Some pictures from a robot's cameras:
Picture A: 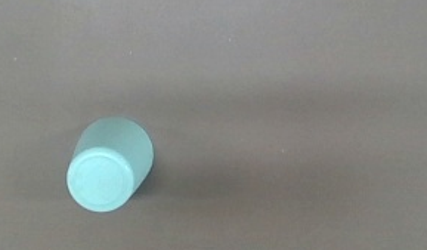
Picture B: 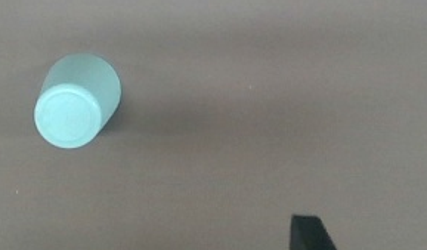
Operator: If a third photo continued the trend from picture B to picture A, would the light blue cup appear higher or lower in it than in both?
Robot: lower
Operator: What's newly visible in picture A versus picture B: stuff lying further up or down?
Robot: up
